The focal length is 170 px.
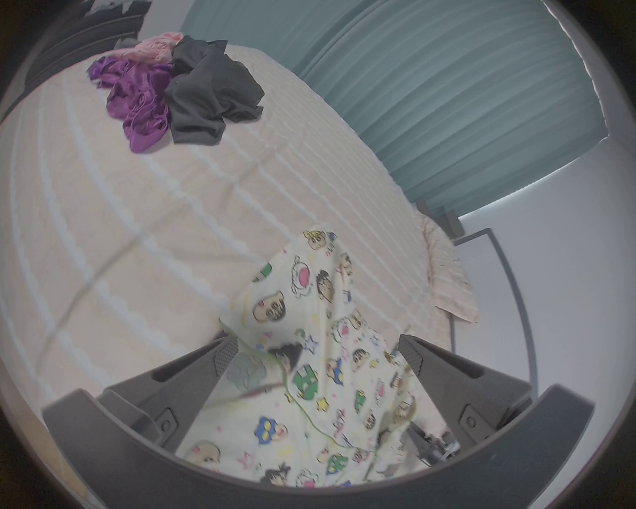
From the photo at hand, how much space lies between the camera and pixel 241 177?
26.5 centimetres

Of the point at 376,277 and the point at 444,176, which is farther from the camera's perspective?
the point at 444,176

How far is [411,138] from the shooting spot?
1.00 metres

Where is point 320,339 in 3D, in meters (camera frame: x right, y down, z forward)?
(0.006, 0.134, 0.252)

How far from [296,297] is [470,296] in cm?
101.0

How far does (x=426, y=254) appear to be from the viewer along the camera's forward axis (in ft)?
2.74

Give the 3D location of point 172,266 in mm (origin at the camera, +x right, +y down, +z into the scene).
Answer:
(-165, 14, 162)

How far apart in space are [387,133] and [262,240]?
1314mm

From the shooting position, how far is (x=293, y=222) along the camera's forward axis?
308 mm

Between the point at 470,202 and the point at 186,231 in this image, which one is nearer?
the point at 186,231

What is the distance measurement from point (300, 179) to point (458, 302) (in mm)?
919

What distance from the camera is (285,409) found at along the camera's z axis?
0.17 meters

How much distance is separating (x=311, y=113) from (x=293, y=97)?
0.330 feet

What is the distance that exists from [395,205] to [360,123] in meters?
0.77

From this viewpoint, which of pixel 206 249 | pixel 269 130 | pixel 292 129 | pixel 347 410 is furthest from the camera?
pixel 292 129

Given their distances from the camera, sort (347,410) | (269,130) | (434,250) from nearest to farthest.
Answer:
(347,410) < (269,130) < (434,250)

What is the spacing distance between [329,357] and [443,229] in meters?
1.52

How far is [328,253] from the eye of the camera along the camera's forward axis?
1.109ft

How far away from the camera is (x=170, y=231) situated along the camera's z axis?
0.17 meters

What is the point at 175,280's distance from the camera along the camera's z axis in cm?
16.0

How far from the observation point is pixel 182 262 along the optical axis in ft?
0.56

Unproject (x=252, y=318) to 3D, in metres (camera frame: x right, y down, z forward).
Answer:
(-0.081, 0.082, 0.202)

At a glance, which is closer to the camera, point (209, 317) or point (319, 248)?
point (209, 317)
